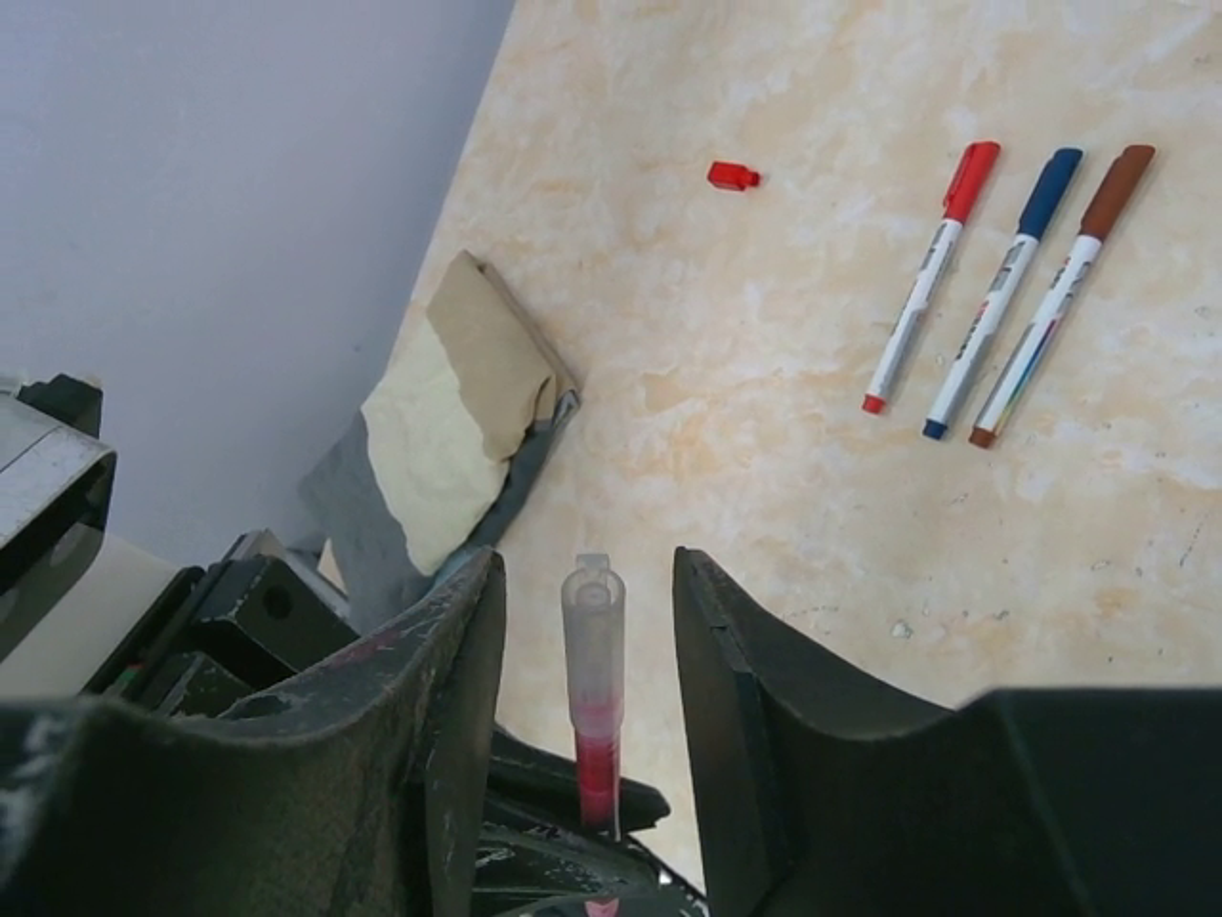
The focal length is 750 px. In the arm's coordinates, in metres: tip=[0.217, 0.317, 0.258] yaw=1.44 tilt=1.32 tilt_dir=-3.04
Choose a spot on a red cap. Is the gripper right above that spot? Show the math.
Red cap: at (978, 161)
Spot straight below the gripper: (960, 661)
Gap right in the image: about 0.051 m
Gap up in the image: about 0.228 m
Image right, in the arm's axes = (cos(yaw), sin(yaw)) = (cos(1.44), sin(1.44)) = (0.130, 0.991)
Image up, in the arm's axes = (-sin(yaw), cos(yaw)) = (-0.991, 0.130)
Move = gap right * image right + gap up * image up = 0.051 * (0.130, 0.991) + 0.228 * (-0.991, 0.130) = (-0.219, 0.080) m
New position = tip + move = (0.217, 0.317) + (-0.219, 0.080) = (-0.002, 0.397) m
Distance to move = sqrt((-0.219)^2 + 0.080^2) = 0.233 m
Lined up (within 0.02 m)? 0.233 >= 0.02, so no
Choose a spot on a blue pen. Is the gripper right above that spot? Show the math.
Blue pen: at (1058, 170)
Spot straight below the gripper: (960, 661)
Gap right in the image: about 0.081 m
Gap up in the image: about 0.205 m
Image right, in the arm's axes = (cos(yaw), sin(yaw)) = (cos(1.44), sin(1.44)) = (0.130, 0.991)
Image up, in the arm's axes = (-sin(yaw), cos(yaw)) = (-0.991, 0.130)
Move = gap right * image right + gap up * image up = 0.081 * (0.130, 0.991) + 0.205 * (-0.991, 0.130) = (-0.193, 0.107) m
New position = tip + move = (0.217, 0.317) + (-0.193, 0.107) = (0.024, 0.424) m
Distance to move = sqrt((-0.193)^2 + 0.107^2) = 0.221 m
Lined up (within 0.02 m)? 0.221 >= 0.02, so no
